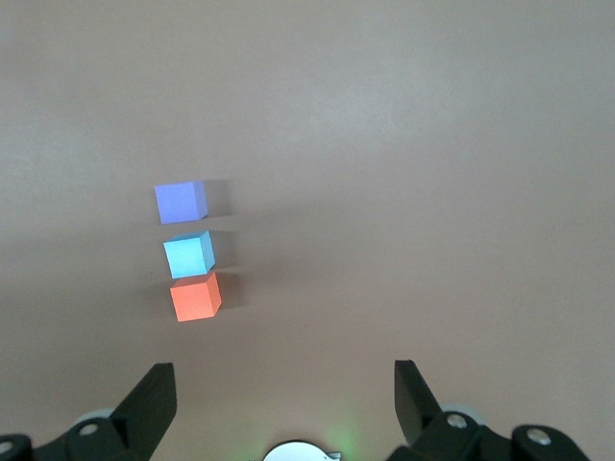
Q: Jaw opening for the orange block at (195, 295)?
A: Somewhere near 7.7 centimetres.
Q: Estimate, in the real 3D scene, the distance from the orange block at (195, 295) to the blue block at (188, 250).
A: Best guess: 7.8 centimetres.
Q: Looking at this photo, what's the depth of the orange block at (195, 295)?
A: I'd say 61.3 centimetres.
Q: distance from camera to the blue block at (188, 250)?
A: It's 59.4 centimetres away.
